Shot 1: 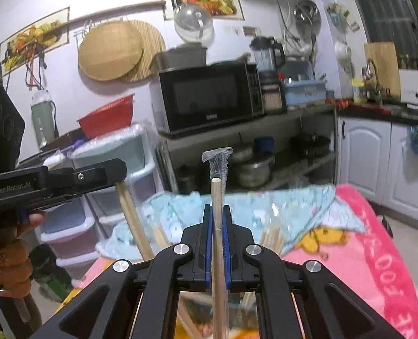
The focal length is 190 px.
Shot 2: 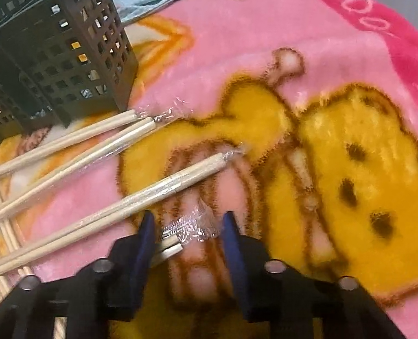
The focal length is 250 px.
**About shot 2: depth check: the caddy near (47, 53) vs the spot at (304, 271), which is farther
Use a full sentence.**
Comparing how far the caddy near (47, 53) and the spot at (304, 271) are from the camera, the farther is the caddy near (47, 53).

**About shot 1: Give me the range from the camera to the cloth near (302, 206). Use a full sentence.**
The camera sees the cloth near (302, 206) at a depth of 510 mm.

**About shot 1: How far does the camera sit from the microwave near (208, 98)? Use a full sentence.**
The depth of the microwave near (208, 98) is 766 mm.

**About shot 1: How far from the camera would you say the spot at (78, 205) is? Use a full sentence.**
The estimated depth of the spot at (78, 205) from the camera is 738 mm.

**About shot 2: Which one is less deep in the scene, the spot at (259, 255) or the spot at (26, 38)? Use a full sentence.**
Of the spot at (259, 255) and the spot at (26, 38), the shallower in depth is the spot at (259, 255).

